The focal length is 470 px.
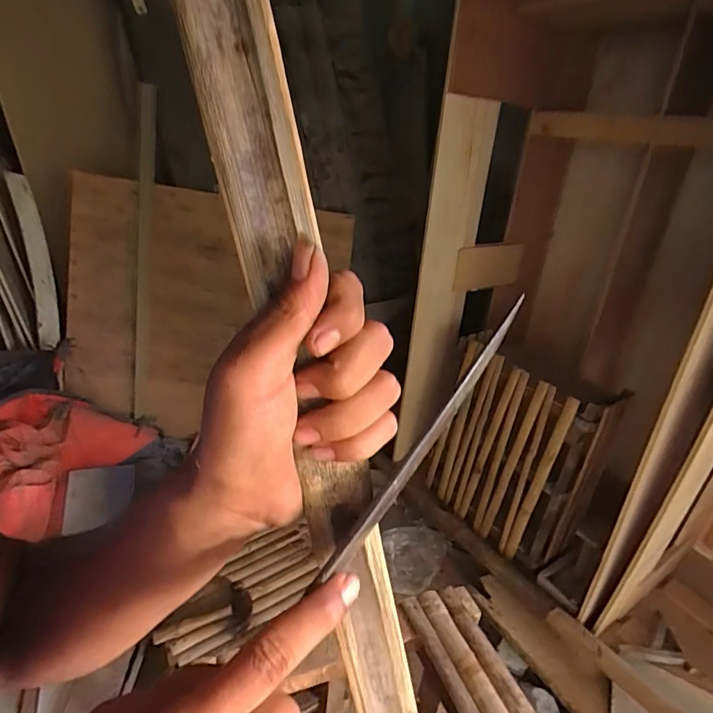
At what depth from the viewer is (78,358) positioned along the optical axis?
194.1 centimetres

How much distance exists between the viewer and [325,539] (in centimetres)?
23.6

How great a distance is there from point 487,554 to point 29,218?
7.220 feet

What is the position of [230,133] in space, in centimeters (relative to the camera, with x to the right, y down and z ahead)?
(-5.1, -9.1, 19.3)

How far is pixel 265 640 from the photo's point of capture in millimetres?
182

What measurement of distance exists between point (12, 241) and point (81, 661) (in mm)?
1993

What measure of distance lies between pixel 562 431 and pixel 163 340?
158.6cm

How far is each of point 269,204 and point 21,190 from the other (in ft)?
7.47

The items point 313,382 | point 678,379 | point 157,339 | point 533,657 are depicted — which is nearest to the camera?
point 313,382

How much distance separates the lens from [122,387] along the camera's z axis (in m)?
2.01

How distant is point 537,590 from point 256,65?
1701 millimetres

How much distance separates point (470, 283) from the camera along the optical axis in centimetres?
204.6

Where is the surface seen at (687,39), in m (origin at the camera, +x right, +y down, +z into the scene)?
(0.927, -0.886, 1.326)

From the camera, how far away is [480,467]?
174.0 centimetres

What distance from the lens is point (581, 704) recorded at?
1.27m

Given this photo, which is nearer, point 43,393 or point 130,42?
point 43,393

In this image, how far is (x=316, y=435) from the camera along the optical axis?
0.21 m

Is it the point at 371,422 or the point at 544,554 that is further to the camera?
the point at 544,554

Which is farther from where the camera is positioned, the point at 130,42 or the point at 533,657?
the point at 130,42

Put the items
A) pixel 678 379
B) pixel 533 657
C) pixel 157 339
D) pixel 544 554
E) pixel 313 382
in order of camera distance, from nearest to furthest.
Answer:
pixel 313 382
pixel 678 379
pixel 533 657
pixel 544 554
pixel 157 339

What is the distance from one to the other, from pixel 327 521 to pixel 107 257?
6.835 feet

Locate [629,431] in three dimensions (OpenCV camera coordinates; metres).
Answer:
(1.062, 0.291, 1.846)

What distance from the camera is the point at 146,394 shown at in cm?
201.4
